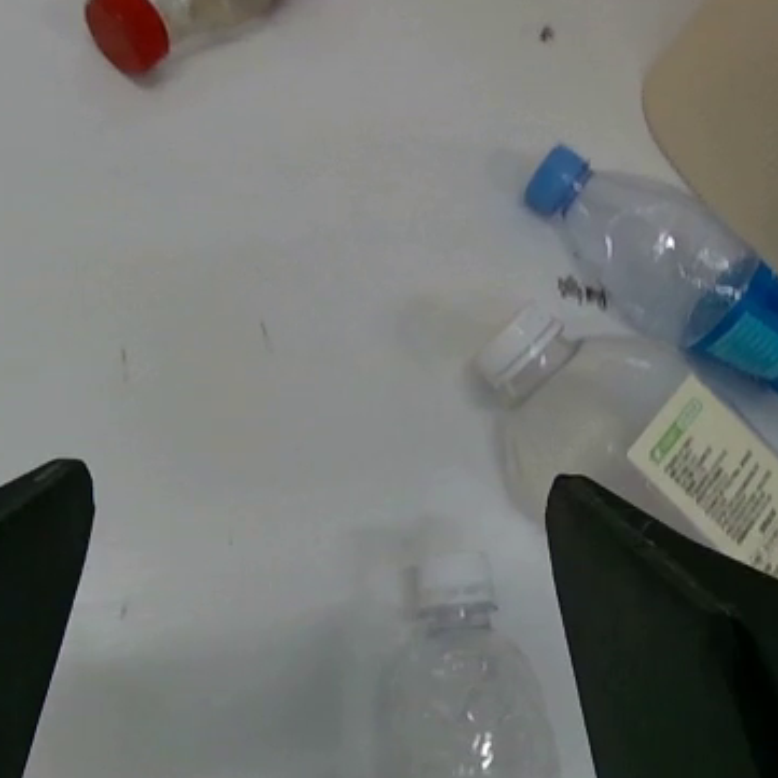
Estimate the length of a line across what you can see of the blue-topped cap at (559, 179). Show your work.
Real span: about 3.5 cm
Edge pixels: (537, 214), (575, 154)
Span in the image = sqrt((575 - 537)^2 + (214 - 154)^2) = 71 px
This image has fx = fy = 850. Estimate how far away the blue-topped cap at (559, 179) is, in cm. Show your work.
Depth = focal length * real span / span in the image = 850 * 3.5 / 71 = 41.9 cm
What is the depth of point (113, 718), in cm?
31.8
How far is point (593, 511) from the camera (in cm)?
12.2
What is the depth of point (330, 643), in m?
0.350
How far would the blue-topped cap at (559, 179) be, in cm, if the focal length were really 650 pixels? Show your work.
Depth = focal length * real span / span in the image = 650 * 3.5 / 71 = 32.0 cm
